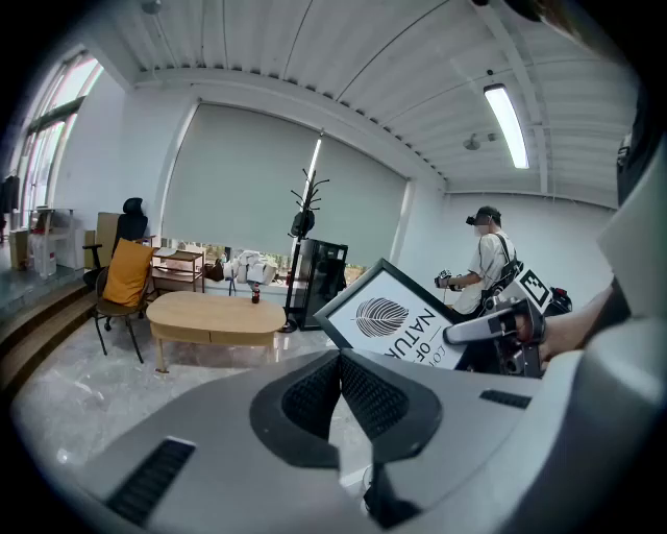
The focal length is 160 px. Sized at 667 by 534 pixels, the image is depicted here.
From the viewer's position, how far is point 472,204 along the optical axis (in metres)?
2.33

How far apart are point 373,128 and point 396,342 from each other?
2618 mm

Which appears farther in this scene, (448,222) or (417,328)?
(448,222)

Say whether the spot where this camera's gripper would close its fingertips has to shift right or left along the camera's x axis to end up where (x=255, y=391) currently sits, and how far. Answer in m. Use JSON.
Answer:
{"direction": "left", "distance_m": 0.046}

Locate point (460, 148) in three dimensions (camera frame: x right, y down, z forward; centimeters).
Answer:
(181.7, -180.1, 161.8)

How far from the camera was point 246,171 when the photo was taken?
1.56 m

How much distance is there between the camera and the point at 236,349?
1.17 m

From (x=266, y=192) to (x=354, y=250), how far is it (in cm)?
149.9

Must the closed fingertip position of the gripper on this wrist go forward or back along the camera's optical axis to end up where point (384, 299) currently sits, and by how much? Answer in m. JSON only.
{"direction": "forward", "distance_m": 0.118}

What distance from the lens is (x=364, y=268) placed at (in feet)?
8.65

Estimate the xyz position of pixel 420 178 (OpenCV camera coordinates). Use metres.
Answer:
(1.514, -1.663, 2.430)

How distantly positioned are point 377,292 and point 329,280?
59.23 inches

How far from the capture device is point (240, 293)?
1708mm

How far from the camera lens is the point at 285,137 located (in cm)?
161.3

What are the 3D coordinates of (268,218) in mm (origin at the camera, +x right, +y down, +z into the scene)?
(-858, -648, 1822)

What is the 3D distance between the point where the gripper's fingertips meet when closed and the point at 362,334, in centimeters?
10.9

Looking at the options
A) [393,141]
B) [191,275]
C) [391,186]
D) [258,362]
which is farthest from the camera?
[391,186]

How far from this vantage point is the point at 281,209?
6.102 ft

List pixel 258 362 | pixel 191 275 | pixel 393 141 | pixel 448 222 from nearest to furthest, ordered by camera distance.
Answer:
pixel 258 362 < pixel 191 275 < pixel 393 141 < pixel 448 222

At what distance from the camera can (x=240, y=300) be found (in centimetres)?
116.4

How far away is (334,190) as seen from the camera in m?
2.04

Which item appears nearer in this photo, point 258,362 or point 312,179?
point 258,362

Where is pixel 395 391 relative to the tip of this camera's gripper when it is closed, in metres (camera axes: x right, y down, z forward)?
(0.019, 0.003, -0.050)

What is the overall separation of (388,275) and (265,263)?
1.87 meters

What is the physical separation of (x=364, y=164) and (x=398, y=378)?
8.806ft

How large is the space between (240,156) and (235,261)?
1.28m

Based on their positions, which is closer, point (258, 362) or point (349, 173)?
point (258, 362)
